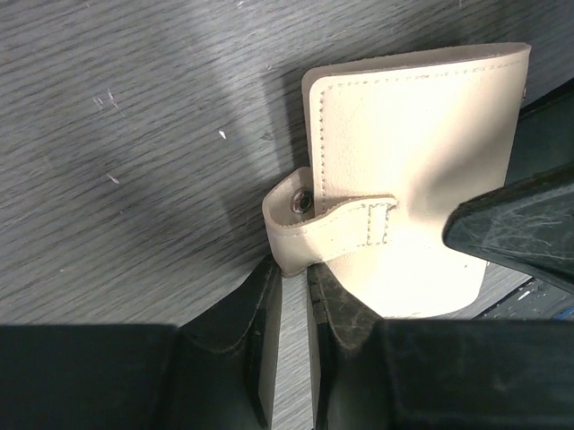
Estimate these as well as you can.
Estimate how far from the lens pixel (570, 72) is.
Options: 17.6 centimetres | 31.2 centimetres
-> 17.6 centimetres
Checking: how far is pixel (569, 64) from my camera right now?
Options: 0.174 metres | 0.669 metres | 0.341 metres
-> 0.174 metres
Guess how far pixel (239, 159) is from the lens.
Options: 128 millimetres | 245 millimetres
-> 128 millimetres
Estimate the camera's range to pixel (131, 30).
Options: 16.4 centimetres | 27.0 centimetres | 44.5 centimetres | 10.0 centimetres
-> 10.0 centimetres
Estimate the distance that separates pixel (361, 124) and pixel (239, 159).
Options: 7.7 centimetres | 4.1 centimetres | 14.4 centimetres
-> 4.1 centimetres
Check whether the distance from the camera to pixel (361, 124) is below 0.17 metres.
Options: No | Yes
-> Yes
